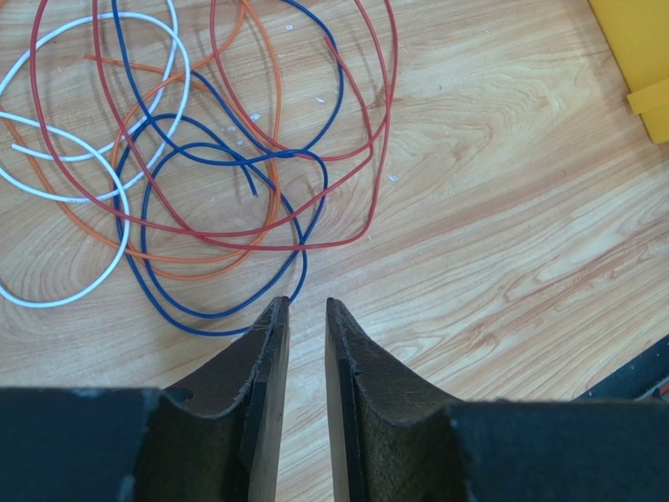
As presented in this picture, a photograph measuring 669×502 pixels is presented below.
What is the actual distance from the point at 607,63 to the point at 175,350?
1.061ft

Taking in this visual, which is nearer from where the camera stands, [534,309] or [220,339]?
[220,339]

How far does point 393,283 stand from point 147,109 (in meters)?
0.143

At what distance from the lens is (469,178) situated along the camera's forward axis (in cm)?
26.0

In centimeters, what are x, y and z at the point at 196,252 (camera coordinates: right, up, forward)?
(-6.3, 0.0, 20.2)

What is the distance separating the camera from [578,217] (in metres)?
0.287

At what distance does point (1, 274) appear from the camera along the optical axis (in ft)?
0.566

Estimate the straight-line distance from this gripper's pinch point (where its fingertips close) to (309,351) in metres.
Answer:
0.073

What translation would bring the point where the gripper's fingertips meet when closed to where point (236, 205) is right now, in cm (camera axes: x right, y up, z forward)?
(-3.7, 4.2, 6.1)

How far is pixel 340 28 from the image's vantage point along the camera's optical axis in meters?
0.239

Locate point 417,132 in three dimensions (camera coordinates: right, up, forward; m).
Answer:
(0.045, 0.064, 0.250)

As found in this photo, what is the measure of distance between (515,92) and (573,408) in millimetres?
283

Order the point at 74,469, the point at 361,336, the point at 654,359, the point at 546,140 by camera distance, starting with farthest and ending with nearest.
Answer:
the point at 654,359 → the point at 546,140 → the point at 361,336 → the point at 74,469

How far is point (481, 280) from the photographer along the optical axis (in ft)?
0.842

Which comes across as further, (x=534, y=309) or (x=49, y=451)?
(x=534, y=309)

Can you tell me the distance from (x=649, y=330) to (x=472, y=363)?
0.138m

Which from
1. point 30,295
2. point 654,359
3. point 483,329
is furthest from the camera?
point 654,359

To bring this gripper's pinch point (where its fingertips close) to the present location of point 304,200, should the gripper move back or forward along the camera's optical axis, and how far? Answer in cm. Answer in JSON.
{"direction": "forward", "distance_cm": 7.5}

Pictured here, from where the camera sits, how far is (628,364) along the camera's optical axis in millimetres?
305

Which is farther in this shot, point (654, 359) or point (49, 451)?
point (654, 359)

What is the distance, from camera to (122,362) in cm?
18.6

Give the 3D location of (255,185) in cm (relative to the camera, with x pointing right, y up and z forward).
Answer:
(-3.8, 3.1, 21.5)

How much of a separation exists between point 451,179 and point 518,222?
5.0cm

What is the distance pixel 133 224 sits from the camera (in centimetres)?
19.3

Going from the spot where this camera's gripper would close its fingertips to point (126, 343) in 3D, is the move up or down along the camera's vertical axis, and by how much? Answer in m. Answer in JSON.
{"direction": "down", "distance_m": 0.019}

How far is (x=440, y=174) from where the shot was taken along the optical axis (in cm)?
25.3

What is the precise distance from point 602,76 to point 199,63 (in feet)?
0.856
